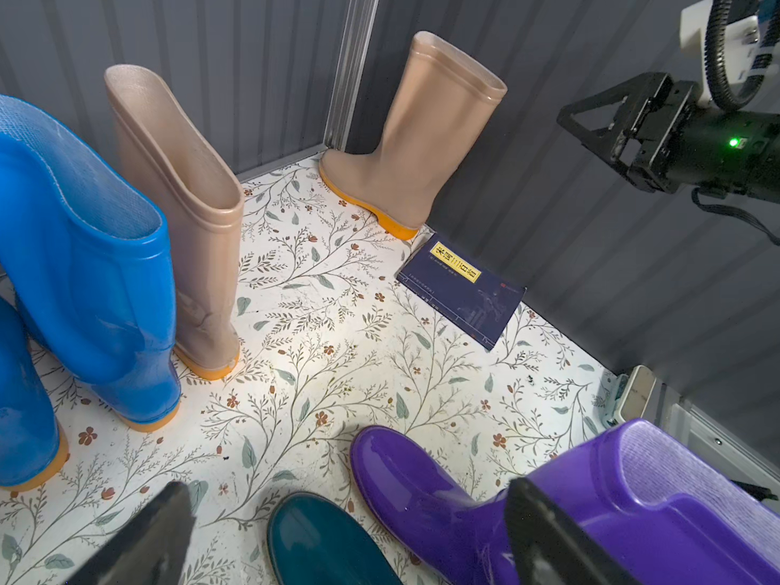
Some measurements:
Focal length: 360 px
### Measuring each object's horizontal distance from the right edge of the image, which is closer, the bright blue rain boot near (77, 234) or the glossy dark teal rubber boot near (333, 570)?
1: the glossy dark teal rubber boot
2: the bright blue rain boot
1: the glossy dark teal rubber boot

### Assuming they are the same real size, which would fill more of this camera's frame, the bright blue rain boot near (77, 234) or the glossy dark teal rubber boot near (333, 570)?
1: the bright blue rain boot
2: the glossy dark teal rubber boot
1: the bright blue rain boot

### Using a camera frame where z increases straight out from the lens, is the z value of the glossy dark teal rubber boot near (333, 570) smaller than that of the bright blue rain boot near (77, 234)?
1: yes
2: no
2: no

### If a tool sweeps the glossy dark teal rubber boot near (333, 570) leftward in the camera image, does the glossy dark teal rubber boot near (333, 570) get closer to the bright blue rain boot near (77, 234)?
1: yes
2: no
1: yes

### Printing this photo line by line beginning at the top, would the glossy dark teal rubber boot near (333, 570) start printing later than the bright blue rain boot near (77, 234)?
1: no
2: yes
2: yes

